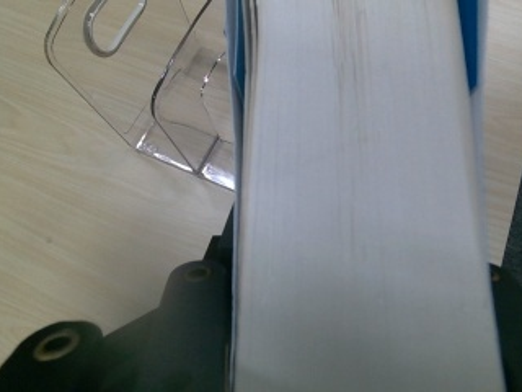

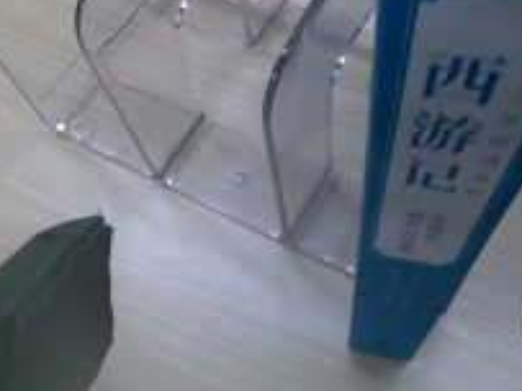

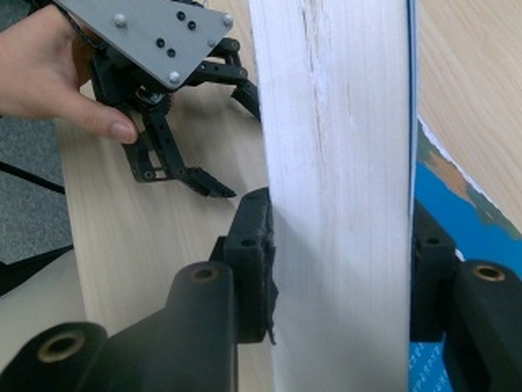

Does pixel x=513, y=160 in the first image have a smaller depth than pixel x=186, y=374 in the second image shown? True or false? false
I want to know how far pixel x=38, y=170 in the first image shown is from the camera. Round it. 39 cm
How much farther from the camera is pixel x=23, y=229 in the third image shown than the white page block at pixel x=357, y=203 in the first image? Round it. 96 cm
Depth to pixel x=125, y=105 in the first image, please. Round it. 35 cm
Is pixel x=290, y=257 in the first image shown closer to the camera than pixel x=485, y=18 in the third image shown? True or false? true
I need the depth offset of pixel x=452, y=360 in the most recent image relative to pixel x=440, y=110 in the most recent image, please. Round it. -24 cm
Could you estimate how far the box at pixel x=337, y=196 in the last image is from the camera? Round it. 8 cm
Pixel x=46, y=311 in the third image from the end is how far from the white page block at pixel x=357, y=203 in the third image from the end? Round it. 36 cm
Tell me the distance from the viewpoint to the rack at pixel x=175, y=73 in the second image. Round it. 27 cm
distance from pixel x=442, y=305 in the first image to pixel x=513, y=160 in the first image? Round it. 34 cm
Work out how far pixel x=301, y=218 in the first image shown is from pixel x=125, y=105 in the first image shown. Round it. 33 cm
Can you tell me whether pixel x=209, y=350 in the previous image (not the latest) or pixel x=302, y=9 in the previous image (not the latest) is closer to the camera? pixel x=209, y=350 in the previous image (not the latest)
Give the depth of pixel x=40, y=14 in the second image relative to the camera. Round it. 33 cm
